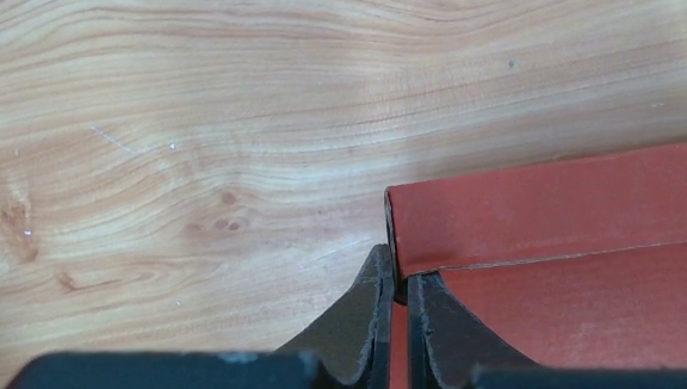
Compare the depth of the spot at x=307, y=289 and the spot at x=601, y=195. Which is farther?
The spot at x=307, y=289.
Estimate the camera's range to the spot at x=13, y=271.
0.232 m.
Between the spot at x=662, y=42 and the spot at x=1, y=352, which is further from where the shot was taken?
The spot at x=1, y=352.
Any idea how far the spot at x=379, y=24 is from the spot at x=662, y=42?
0.107 m.
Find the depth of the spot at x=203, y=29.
0.212 m.
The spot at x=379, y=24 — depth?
0.199 m.
